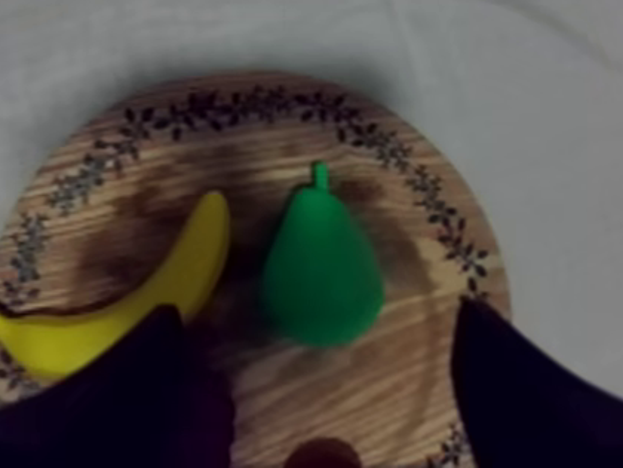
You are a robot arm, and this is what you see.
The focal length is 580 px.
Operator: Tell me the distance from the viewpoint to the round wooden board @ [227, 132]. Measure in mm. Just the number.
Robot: 306
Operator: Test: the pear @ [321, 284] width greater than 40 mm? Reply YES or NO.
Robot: YES.
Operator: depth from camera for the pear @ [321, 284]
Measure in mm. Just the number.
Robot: 271
